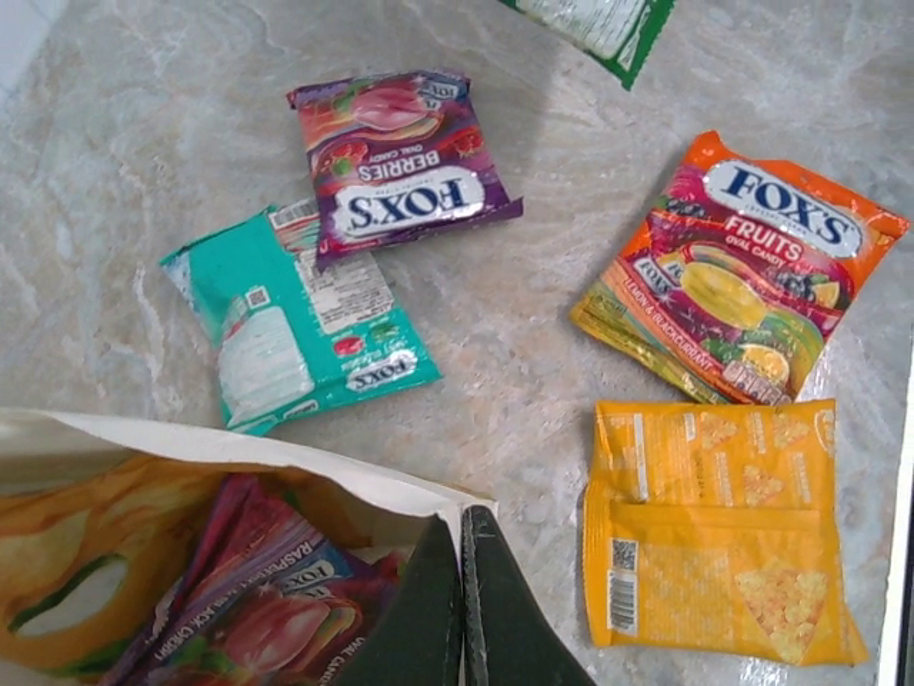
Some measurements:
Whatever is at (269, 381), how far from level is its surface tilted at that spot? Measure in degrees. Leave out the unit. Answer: 14
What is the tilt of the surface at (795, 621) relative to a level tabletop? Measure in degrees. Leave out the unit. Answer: 5
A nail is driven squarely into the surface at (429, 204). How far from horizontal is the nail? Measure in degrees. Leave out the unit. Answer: 81
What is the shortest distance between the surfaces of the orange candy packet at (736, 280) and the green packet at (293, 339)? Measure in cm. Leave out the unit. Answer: 8.9
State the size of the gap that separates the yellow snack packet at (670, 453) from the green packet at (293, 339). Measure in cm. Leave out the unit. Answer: 9.7
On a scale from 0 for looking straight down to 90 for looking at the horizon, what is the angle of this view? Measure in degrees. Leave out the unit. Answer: 19
